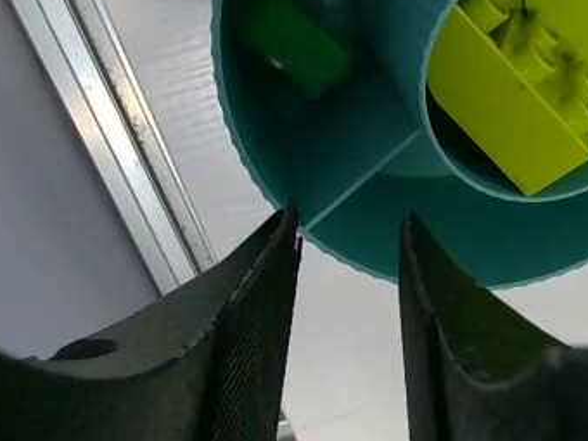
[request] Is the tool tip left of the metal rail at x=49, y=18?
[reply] no
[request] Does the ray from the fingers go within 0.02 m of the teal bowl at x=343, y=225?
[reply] no
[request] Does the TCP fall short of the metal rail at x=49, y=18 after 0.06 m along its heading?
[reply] yes
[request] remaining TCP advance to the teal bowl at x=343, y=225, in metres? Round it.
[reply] 0.03
